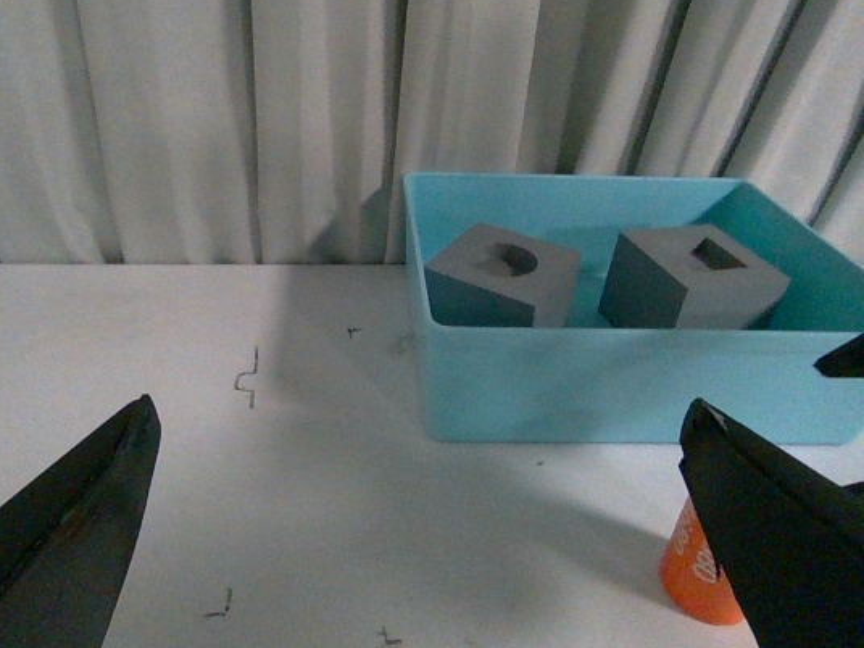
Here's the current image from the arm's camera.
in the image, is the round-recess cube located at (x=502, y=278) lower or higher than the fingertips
Higher
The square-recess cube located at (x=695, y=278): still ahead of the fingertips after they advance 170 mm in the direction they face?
Yes
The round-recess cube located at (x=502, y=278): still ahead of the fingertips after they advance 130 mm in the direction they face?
Yes
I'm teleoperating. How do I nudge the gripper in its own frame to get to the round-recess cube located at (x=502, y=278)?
Right by 101 mm, down by 164 mm, forward by 316 mm
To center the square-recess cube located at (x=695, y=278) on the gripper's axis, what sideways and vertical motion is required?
Right by 244 mm, down by 168 mm
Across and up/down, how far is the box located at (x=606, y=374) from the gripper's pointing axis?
Right by 153 mm, down by 186 mm
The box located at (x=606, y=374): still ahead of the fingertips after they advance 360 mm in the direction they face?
No
